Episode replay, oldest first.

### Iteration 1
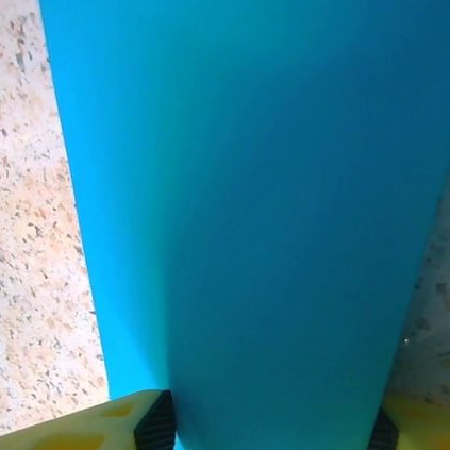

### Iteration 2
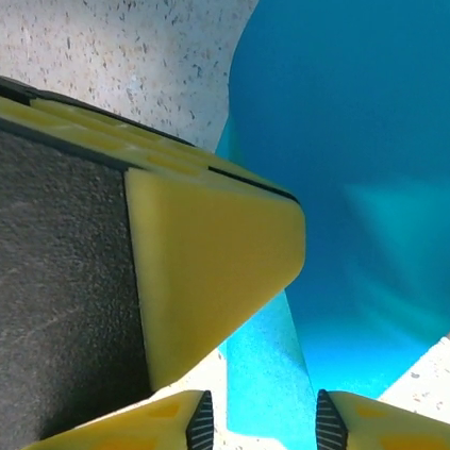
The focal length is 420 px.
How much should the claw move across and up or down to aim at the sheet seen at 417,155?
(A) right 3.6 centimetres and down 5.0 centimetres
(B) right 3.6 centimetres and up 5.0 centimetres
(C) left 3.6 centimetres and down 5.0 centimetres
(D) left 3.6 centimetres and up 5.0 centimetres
B
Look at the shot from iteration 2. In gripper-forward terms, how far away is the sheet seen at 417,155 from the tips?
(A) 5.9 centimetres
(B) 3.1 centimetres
B
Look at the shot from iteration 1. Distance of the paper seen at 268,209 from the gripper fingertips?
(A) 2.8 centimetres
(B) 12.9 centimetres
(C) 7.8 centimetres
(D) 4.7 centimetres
D
